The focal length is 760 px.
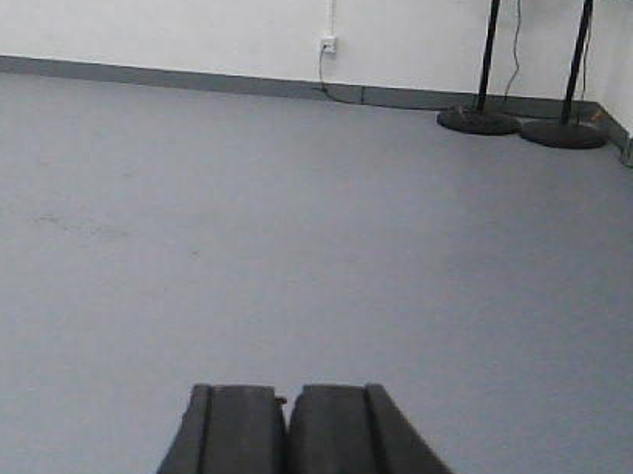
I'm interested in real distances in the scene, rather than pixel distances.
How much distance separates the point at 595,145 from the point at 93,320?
2621 mm

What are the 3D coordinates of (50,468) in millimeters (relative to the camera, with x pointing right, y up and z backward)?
(-503, -438, -1436)

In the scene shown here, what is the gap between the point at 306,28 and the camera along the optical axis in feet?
13.22

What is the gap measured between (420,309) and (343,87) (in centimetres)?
226.5

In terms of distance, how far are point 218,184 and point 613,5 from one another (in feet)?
7.20

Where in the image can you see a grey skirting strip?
[104,73]

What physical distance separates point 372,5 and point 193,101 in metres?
1.05

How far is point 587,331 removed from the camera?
80.43 inches

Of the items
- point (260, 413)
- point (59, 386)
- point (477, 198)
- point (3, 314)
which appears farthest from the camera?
point (477, 198)

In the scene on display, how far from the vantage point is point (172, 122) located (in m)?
3.67

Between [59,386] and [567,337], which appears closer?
[59,386]

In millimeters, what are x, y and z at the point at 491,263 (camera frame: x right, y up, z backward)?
(543, -82, -2396)

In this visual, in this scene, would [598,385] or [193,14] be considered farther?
[193,14]

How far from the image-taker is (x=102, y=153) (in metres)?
3.19

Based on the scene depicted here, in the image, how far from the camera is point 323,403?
0.14 meters

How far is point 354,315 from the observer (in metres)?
2.05

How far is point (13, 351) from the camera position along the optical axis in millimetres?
1795

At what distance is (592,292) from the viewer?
2253 millimetres
